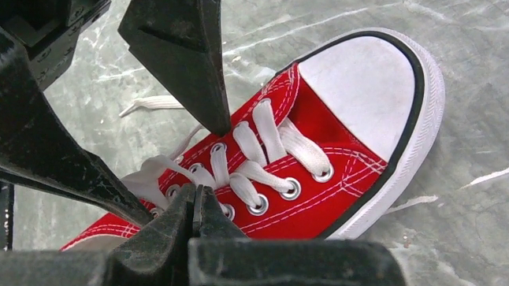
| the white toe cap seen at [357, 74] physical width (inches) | 2.0 |
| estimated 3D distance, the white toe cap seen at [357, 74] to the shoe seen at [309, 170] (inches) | 1.9 |
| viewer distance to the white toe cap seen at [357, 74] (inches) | 6.1 |
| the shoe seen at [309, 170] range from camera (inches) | 6.0 |
